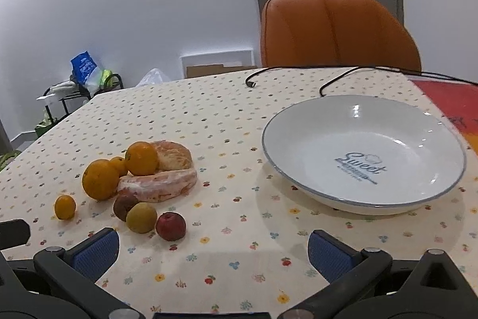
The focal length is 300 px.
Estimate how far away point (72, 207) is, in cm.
28.6
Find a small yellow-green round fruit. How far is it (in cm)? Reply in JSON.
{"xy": [142, 216], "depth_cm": 24.8}
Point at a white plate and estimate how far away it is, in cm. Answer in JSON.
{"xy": [363, 154], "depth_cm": 29.1}
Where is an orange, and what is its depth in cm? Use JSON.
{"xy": [142, 162], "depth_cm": 31.8}
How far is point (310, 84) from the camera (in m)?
0.509
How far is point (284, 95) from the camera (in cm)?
47.4
